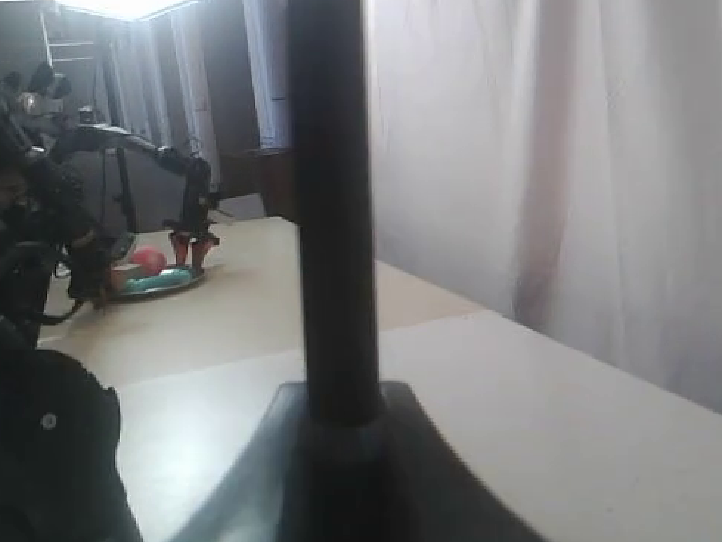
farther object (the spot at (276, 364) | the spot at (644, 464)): The spot at (276, 364)
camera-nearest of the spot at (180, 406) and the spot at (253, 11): The spot at (180, 406)
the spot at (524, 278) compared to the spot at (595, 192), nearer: The spot at (595, 192)
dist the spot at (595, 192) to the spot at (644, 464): 47.0 centimeters
